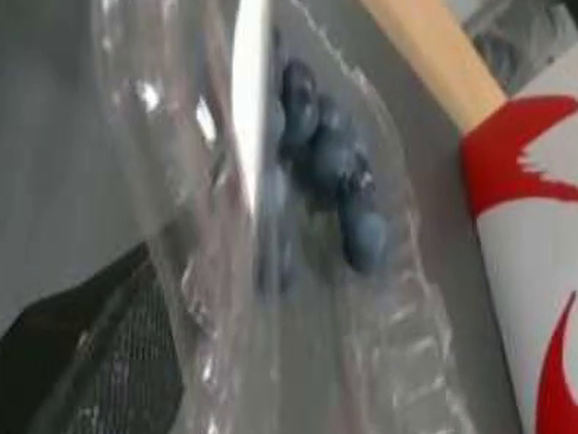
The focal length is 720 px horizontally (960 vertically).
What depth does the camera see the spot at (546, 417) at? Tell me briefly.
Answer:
Roughly 14.7 inches.
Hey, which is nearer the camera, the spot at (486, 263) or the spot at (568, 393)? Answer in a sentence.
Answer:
The spot at (568, 393) is nearer.
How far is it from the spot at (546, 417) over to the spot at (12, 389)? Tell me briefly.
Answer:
Roughly 13.3 inches in a straight line.
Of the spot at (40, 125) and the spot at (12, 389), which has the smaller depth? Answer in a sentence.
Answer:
That would be the spot at (12, 389).
